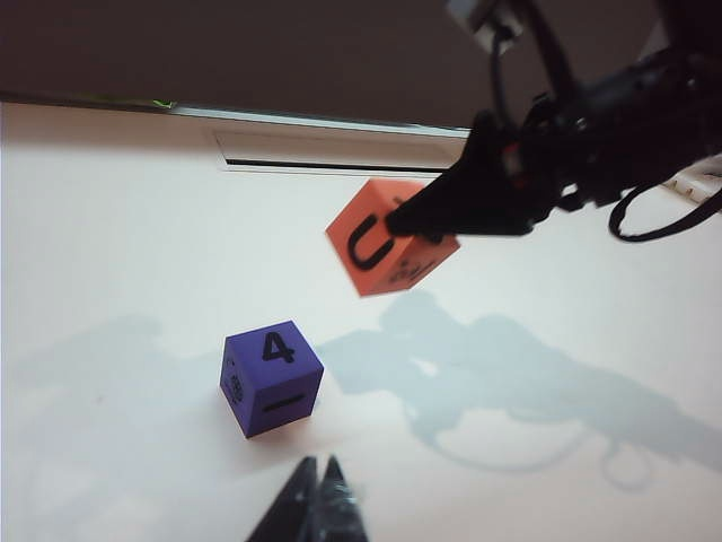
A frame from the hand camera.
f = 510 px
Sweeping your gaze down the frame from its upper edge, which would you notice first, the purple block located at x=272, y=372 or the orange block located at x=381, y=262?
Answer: The orange block.
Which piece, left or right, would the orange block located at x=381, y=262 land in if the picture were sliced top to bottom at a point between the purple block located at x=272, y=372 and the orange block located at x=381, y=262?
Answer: Right.
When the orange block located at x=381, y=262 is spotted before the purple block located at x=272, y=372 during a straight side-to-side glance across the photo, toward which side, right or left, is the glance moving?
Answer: Left.
